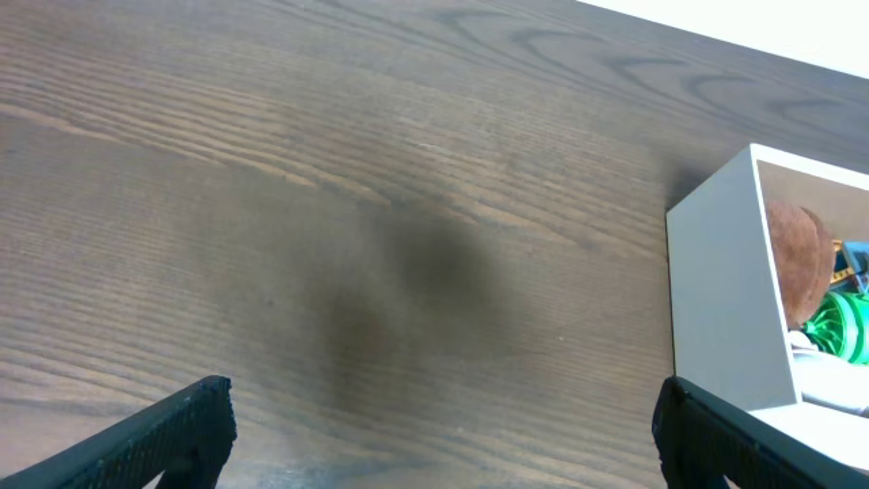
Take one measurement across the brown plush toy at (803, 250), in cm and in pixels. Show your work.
Real size: about 7.5 cm
Edge pixels: (795, 206), (814, 311)
Size in the image = sqrt((814 - 795)^2 + (311 - 206)^2) = 107 px
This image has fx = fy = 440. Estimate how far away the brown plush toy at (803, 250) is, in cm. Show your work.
Depth = focal length * real size / size in the image = 440 * 7.5 / 107 = 30.8 cm
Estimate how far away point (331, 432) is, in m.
0.28
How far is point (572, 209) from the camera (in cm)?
39.0
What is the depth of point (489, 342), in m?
0.32
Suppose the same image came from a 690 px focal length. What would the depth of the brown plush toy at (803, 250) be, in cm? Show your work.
Depth = focal length * real size / size in the image = 690 * 7.5 / 107 = 48.4 cm
